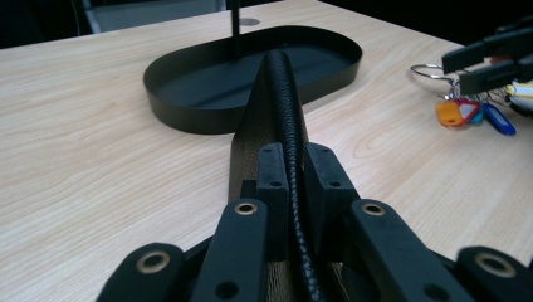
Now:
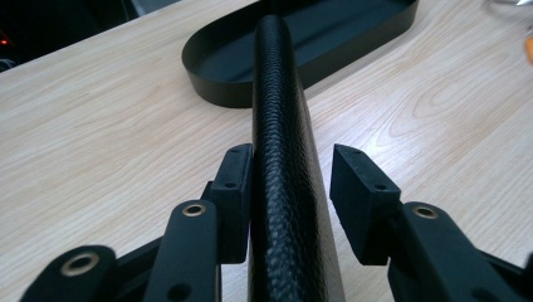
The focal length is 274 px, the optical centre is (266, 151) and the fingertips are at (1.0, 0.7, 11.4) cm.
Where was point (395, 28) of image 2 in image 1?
[339, 81]
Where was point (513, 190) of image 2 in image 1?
[427, 223]
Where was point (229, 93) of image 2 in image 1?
[189, 118]
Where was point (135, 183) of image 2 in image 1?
[75, 199]
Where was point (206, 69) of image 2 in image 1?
[166, 94]
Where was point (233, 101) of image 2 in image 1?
[192, 126]
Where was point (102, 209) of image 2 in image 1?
[31, 226]
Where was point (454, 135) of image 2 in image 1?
[385, 175]
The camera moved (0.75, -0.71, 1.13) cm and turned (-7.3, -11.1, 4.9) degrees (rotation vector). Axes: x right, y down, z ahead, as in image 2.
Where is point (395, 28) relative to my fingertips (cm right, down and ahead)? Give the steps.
Match in image 1: (339, 81)
Lens distortion: small
Corrected for the turn = (339, 81) rotated by (7.3, 11.1, -4.9) degrees = (396, 26)
Parallax in y = 26 - 28 = -2 px, too small to triangulate
Depth by eye ~ 29.3 cm
Right of the camera ~ 13.9 cm
Down from the camera ~ -13.3 cm
From the fingertips = (right, down, depth) - fingertips = (13.9, -13.3, 29.3) - (1.0, 0.7, 11.4) = (12.9, -14.0, 17.9) cm
Between the fingers? no
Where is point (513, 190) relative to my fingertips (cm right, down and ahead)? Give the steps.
Match in image 1: (427, 223)
Lens distortion: small
Corrected for the turn = (427, 223) rotated by (7.3, 11.1, -4.9) degrees = (509, 177)
Parallax in y = 177 - 190 = -13 px
Pixels from centre = 177 - 151 = 26 px
Depth = (focal length * move down - pixels from centre * move ahead) / parallax = (274 * (-0.71) - 26 * 1.13) / (-13) = (-194.54 - 29.38) / (-13) = -223.92 / (-13) = 17.2 cm
Right of the camera ~ 15.7 cm
Down from the camera ~ 2.5 cm
From the fingertips = (right, down, depth) - fingertips = (15.7, 2.5, 17.2) - (1.0, 0.7, 11.4) = (14.7, 1.8, 5.8) cm
Between the fingers? no
